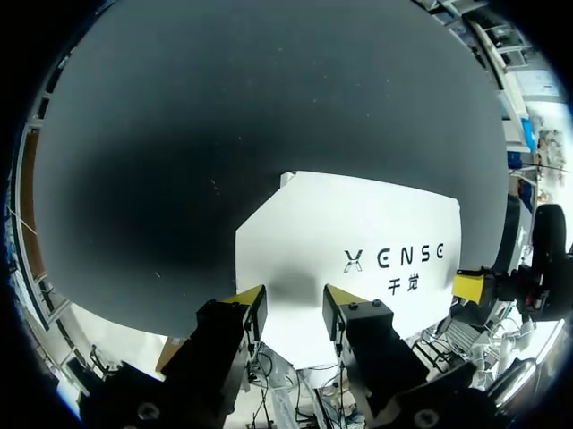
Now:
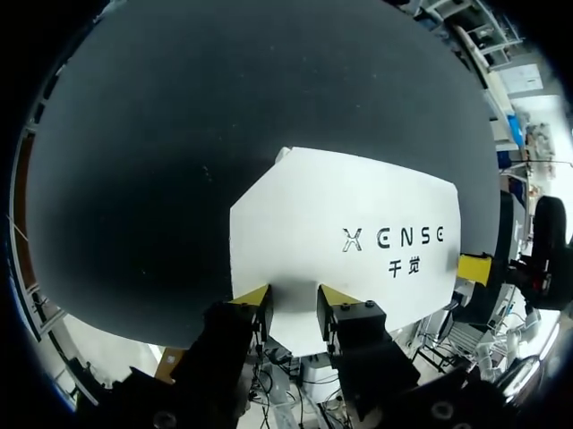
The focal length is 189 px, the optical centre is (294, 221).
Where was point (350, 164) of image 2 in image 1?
[353, 188]
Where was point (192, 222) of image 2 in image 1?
[202, 232]
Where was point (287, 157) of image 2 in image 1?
[291, 182]
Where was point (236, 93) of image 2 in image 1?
[242, 103]
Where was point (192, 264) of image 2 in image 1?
[203, 270]
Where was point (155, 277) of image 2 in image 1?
[169, 279]
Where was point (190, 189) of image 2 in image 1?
[199, 202]
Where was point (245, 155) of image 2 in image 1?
[252, 170]
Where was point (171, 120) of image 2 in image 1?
[177, 131]
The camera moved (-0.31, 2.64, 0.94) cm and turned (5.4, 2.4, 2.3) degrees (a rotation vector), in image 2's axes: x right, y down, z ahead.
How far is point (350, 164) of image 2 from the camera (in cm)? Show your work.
Same point in image 1: (353, 188)
Lens distortion: small
Without the rotation = (353, 188) rotated by (-5.4, -2.4, -2.3) degrees = (343, 204)
Parallax in y = 204 − 164 = 40 px
Pixels from centre = 204 − 221 = -17 px
Depth = (focal length × move down − pixels from centre × move ahead) ÷ parallax = (189 × 2.64 − (-17) × 0.94) ÷ 40 = (498.96 − (-15.98)) ÷ 40 = 514.94 ÷ 40 = 12.9 cm
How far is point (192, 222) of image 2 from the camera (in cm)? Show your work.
Same point in image 1: (202, 232)
Lens distortion: too large to triangulate
Depth by eye ≈ 13.6 cm
